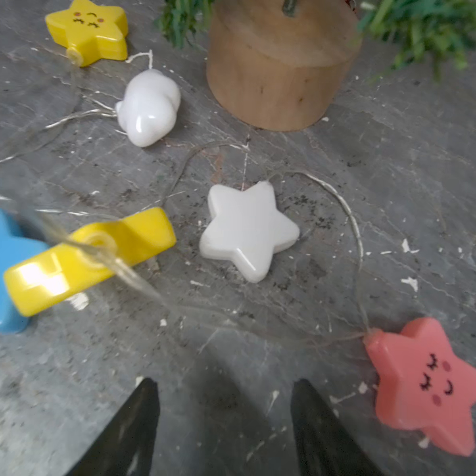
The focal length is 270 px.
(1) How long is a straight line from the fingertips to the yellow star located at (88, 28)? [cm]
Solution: 24.1
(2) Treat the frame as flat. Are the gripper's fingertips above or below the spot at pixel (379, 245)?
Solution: below
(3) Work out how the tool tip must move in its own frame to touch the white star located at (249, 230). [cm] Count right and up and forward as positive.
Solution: (1.0, 2.5, 7.3)
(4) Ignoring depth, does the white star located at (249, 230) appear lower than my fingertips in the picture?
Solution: no
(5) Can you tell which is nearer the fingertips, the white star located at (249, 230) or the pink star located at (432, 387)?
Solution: white star
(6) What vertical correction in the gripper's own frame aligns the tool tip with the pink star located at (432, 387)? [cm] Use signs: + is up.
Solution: -2.9
